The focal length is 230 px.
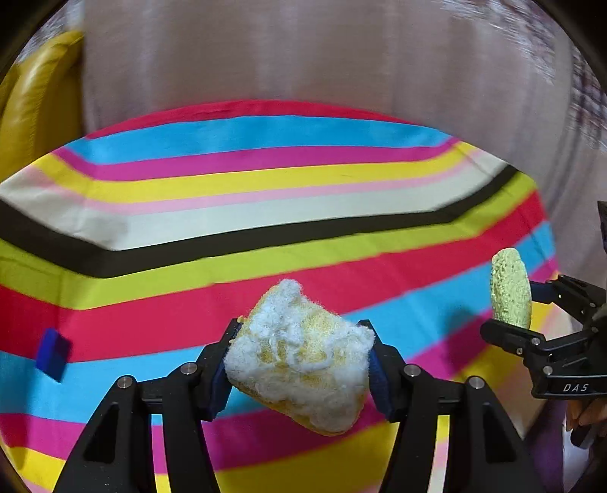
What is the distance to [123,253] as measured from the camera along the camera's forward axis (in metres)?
0.244

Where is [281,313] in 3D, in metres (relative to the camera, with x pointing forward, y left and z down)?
(0.097, 0.008, 0.023)

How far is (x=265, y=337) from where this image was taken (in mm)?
90

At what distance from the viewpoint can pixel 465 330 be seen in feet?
0.687

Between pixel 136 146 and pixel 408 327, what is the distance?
0.494m

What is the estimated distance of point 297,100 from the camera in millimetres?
389

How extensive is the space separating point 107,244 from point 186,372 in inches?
10.57

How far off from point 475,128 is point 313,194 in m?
0.520

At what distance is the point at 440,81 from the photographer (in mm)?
373

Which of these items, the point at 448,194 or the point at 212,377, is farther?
the point at 448,194

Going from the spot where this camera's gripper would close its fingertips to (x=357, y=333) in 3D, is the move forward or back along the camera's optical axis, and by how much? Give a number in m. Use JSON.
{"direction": "back", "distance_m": 0.034}

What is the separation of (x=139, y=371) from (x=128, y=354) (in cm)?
2.3

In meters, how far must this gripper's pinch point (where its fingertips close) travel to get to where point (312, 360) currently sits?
0.045

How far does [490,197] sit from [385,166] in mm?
241

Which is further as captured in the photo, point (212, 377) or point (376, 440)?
point (376, 440)

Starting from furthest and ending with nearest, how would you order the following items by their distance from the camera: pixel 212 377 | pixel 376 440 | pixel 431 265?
1. pixel 431 265
2. pixel 376 440
3. pixel 212 377

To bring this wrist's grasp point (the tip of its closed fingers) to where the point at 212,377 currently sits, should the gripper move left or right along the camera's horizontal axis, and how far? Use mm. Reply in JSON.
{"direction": "left", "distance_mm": 32}

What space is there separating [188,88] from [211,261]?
13.36 inches

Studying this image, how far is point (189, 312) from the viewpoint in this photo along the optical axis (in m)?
0.203

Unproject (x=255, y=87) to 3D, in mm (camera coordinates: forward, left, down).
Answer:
(348, 85, -326)

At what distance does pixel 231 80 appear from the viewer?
324mm

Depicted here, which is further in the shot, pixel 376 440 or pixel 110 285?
pixel 110 285

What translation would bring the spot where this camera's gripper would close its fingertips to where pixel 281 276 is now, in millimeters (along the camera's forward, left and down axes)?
(117, 20, -17)

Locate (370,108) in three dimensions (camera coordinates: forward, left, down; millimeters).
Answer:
(435, -158, -344)

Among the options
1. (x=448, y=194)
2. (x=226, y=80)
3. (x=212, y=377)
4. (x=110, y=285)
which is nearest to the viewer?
(x=212, y=377)

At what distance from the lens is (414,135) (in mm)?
476

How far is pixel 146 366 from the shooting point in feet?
0.510
